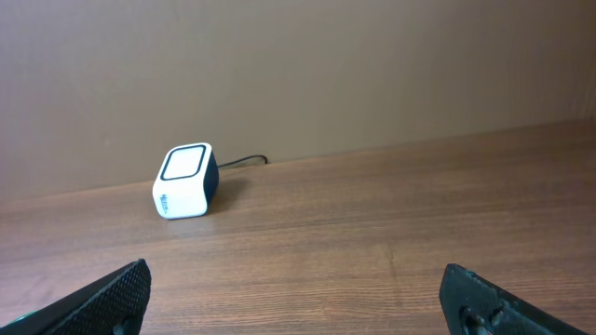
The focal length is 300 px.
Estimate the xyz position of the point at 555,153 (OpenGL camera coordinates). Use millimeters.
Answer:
(419, 21, -482)

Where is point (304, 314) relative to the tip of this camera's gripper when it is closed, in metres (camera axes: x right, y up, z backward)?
(0.010, -0.111, -0.203)

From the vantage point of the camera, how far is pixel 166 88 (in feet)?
1.950

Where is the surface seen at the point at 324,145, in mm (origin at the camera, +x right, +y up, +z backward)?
(61, 43, -629)

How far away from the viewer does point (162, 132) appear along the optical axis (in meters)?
0.637

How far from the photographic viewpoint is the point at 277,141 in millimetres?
632

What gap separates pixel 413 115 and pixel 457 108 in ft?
0.277

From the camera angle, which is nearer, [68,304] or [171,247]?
[68,304]

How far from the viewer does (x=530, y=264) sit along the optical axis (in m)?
0.301

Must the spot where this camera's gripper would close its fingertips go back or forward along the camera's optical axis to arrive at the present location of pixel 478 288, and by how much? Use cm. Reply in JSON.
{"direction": "back", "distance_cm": 1.9}

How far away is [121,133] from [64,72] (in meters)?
0.152

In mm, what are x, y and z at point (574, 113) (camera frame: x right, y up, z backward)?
(531, 102, -570)

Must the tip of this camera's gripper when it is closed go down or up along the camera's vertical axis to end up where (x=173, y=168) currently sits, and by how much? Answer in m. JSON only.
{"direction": "up", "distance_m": 0.030}

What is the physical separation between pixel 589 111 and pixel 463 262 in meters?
0.498

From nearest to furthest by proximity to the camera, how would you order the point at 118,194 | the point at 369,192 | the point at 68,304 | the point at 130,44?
1. the point at 68,304
2. the point at 369,192
3. the point at 130,44
4. the point at 118,194

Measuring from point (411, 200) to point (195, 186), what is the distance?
0.332m

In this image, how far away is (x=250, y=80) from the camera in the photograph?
1.898 ft

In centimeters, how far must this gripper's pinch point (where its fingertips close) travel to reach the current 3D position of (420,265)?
27.8

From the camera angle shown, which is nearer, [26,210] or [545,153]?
[545,153]

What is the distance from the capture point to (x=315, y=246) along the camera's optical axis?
0.386 metres

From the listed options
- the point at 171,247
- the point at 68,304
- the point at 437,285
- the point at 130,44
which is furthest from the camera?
the point at 130,44

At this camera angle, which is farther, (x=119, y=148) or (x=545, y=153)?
(x=119, y=148)

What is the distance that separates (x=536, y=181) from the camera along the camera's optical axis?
1.386 feet

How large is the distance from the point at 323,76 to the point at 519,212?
0.374 metres

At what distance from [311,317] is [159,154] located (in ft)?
1.684

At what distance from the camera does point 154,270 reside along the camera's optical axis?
15.78 inches

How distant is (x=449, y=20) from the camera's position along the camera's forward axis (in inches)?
20.21
